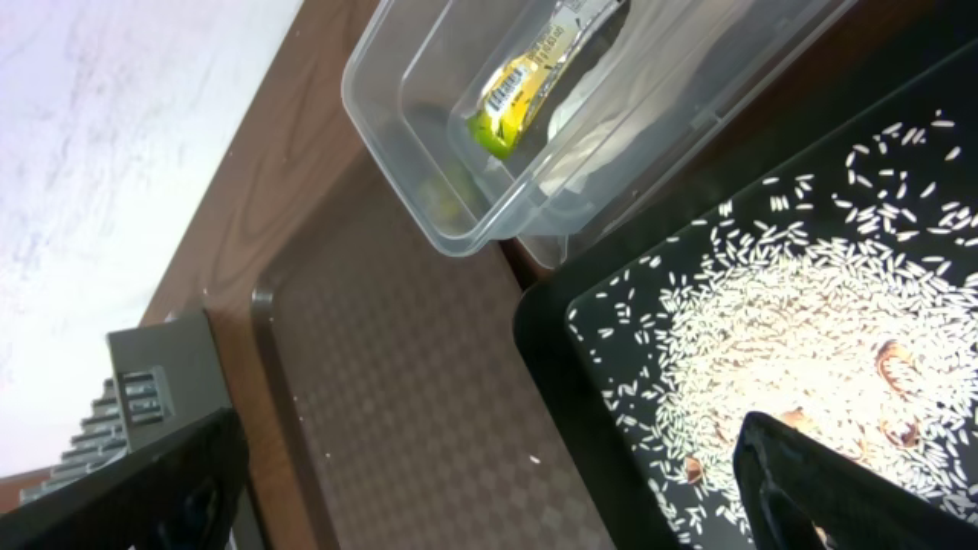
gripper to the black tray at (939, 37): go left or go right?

right

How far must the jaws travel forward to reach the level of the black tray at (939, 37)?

about 13.9 cm

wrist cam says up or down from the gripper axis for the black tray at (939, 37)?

up

